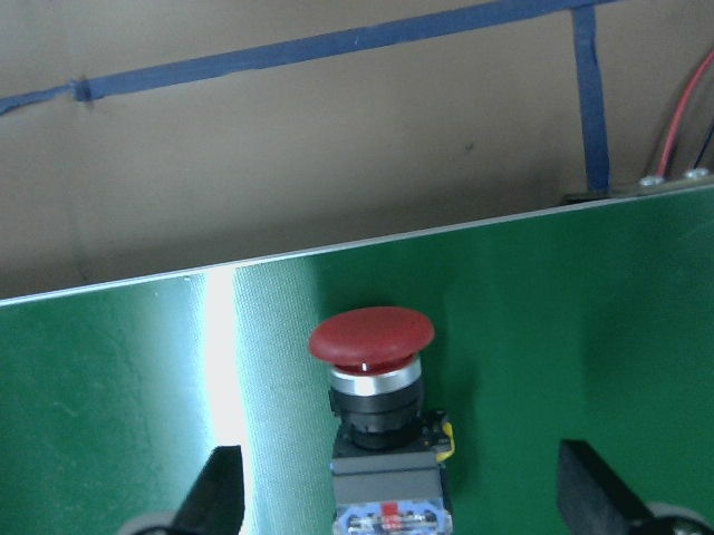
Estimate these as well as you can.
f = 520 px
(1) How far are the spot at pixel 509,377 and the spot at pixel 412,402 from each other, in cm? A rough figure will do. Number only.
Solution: 4
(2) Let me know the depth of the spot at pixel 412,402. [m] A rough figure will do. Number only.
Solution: 0.16
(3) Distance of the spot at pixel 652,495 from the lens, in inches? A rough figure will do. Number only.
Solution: 7
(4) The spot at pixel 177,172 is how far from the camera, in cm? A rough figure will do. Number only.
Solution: 26
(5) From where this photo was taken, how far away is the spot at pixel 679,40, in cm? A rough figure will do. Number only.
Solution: 23
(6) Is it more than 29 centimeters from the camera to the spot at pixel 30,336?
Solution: Nope
